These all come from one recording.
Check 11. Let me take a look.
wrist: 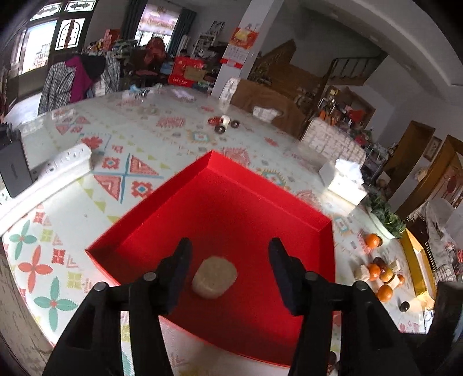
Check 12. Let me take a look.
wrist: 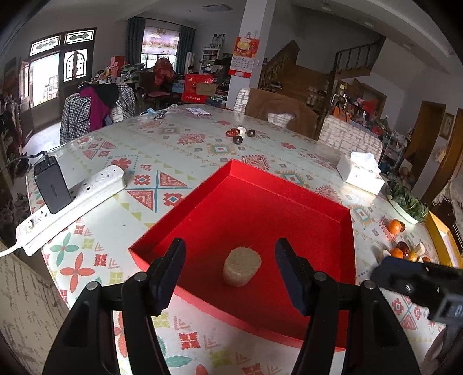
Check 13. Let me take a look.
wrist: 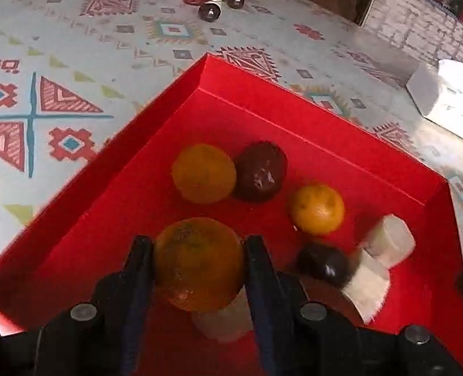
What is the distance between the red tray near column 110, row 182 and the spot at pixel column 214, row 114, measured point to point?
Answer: approximately 0.11 m
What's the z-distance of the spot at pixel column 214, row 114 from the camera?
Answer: approximately 0.26 m
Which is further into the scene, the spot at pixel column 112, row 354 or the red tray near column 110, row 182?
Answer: the red tray near column 110, row 182
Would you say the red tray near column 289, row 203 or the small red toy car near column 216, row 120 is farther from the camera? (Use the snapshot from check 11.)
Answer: the small red toy car
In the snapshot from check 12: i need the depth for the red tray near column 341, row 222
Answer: approximately 0.27 m
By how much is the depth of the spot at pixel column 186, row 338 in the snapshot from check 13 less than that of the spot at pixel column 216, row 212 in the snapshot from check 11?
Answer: 0.08 m
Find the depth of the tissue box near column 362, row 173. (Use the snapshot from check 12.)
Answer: approximately 0.39 m
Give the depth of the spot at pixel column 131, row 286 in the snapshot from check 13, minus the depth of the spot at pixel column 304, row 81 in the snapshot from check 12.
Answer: -3.07 m
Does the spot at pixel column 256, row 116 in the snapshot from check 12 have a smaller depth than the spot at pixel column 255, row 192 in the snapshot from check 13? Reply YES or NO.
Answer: NO
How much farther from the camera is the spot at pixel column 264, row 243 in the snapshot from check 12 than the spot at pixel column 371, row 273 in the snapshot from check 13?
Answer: 0.05 m
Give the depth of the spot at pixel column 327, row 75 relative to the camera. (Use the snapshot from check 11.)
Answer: approximately 2.82 m
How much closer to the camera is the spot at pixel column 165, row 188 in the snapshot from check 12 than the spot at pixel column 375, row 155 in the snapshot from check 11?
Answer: 2.64 m
